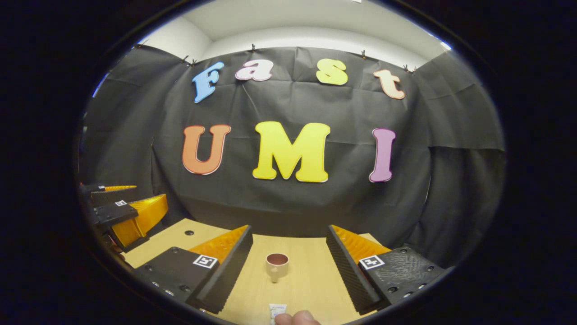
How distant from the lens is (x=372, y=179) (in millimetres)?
633

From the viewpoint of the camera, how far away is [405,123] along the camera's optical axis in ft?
2.031

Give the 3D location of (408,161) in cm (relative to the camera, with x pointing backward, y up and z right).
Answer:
(-62.4, 3.1, 68.2)

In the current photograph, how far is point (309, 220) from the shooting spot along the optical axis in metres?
0.687

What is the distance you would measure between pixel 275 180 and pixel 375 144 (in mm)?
542

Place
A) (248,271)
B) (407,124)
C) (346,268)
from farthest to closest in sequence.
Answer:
(407,124) → (248,271) → (346,268)

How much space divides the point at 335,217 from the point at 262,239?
1.304ft

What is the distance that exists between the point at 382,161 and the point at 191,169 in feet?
3.319

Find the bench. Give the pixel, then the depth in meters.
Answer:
(311, 275), 0.392 meters

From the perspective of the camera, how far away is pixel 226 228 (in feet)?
2.332

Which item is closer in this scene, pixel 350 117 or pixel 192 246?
pixel 192 246

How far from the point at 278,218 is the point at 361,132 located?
2.123 feet

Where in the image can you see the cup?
[276, 264]

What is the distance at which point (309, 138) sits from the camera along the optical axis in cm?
66.7

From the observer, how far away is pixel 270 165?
2.208ft

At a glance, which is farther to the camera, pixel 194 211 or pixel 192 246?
pixel 194 211

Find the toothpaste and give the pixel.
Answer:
(277, 311)

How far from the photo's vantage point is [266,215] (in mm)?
684

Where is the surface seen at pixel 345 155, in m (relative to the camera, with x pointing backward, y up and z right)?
(-0.652, 0.055, 0.270)

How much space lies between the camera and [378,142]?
629mm
